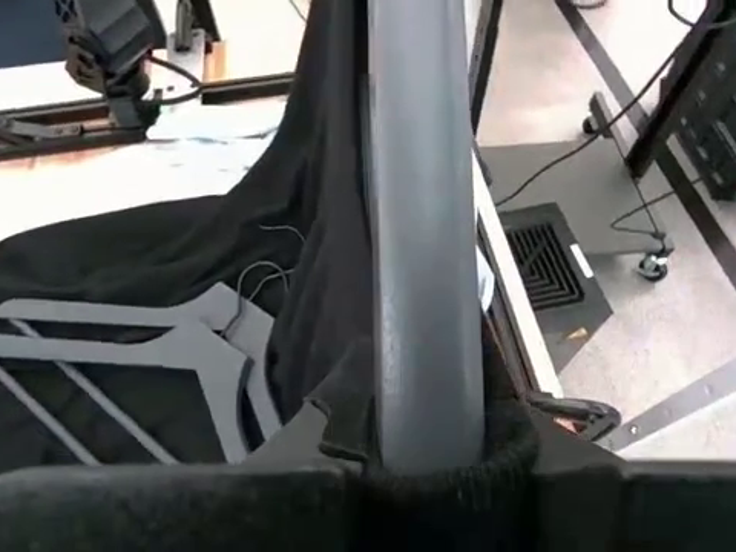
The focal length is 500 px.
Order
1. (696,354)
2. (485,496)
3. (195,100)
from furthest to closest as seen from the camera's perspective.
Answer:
1. (696,354)
2. (195,100)
3. (485,496)

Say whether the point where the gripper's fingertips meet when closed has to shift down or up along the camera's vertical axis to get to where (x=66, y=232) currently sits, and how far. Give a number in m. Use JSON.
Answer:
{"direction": "up", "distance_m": 0.066}

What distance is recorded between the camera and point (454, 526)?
0.062 m

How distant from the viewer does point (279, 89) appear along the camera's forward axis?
65.7 cm

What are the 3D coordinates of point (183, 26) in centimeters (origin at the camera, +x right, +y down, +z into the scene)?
(-25.4, -34.2, 66.9)

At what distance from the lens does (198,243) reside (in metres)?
0.513

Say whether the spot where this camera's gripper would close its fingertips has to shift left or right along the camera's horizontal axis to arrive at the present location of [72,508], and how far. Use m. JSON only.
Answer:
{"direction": "left", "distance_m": 0.028}

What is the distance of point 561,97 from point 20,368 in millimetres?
1844

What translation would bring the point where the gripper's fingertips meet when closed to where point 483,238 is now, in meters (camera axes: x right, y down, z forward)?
(0.114, -0.058, 0.419)

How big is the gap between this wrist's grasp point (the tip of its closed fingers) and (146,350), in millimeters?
422

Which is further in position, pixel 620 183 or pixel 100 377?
pixel 620 183

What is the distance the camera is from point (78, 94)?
25.44 inches

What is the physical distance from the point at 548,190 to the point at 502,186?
128mm

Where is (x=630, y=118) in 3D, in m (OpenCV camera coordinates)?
(0.894, -0.535, 1.701)

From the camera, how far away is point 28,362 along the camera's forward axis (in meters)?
0.461

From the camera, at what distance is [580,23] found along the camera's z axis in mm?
2031

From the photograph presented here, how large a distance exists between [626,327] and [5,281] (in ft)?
4.614

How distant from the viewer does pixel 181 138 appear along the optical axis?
60.7 cm

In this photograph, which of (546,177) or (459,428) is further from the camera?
(546,177)

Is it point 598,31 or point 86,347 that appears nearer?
point 86,347

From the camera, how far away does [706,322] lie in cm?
140.0

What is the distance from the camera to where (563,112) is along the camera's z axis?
175.7 centimetres

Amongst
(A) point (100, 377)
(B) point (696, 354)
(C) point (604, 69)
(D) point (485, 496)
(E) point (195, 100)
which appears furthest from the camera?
(C) point (604, 69)

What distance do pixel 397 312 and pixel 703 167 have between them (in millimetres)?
1923

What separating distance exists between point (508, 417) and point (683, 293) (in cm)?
163.4

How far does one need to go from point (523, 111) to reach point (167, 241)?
5.113 feet

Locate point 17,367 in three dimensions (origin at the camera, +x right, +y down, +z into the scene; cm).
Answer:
(-33.3, 8.7, 45.8)
